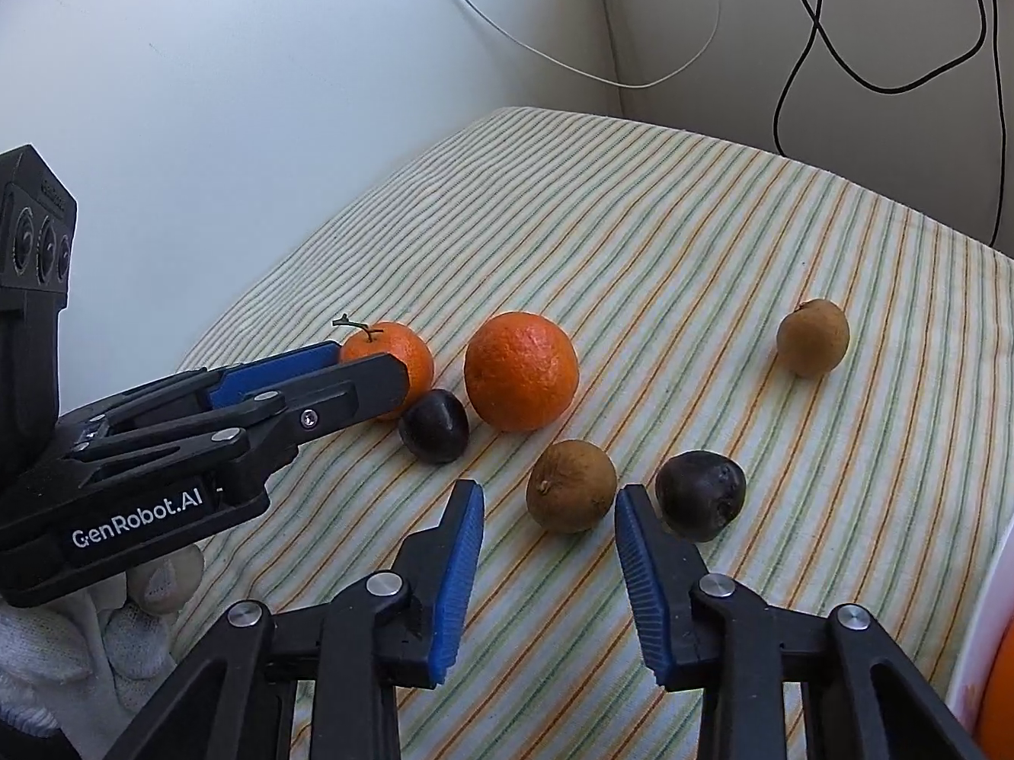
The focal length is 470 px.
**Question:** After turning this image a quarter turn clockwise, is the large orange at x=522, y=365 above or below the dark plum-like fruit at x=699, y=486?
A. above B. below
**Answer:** A

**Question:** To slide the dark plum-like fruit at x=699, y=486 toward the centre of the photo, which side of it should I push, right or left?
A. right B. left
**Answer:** A

